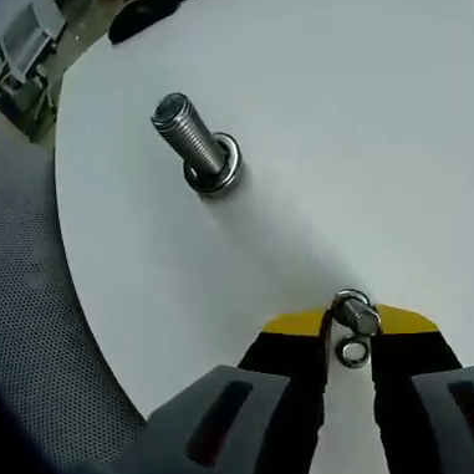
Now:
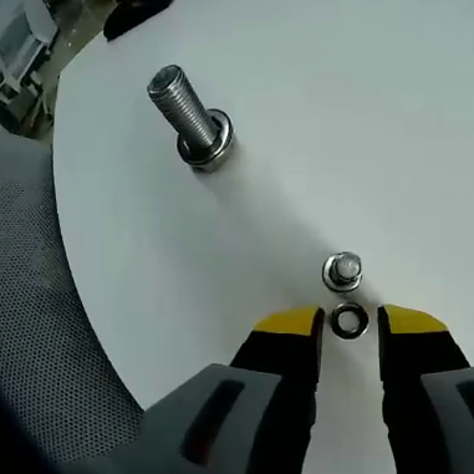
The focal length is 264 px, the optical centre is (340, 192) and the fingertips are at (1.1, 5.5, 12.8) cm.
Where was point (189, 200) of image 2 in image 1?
[197, 225]
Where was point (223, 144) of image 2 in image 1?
[232, 172]
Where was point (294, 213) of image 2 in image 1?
[302, 239]
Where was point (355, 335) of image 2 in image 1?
[361, 364]
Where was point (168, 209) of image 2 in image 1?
[175, 233]
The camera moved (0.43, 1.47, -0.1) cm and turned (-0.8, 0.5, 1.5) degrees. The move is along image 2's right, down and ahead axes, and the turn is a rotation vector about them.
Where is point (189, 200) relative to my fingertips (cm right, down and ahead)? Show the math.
Same point in image 1: (197, 225)
Lens distortion: too large to triangulate
Depth by eye ~ 13.8 cm
Right of the camera ~ -9.0 cm
Down from the camera ~ 0.5 cm
Offset = (right, down, depth) - fingertips = (-9.0, 0.5, 13.8) - (1.1, 5.5, 12.8) = (-10.1, -5.0, 1.0) cm
Would the fingertips close on that exact spot? no
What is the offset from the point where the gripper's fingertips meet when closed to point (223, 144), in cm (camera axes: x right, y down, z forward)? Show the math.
Same point in image 1: (232, 172)
Lens distortion: too large to triangulate
Depth by eye ~ 13.5 cm
Right of the camera ~ -6.6 cm
Down from the camera ~ -2.7 cm
Offset = (right, down, depth) - fingertips = (-6.6, -2.7, 13.5) - (1.1, 5.5, 12.8) = (-7.7, -8.2, 0.7) cm
Would the fingertips close on that exact spot? no
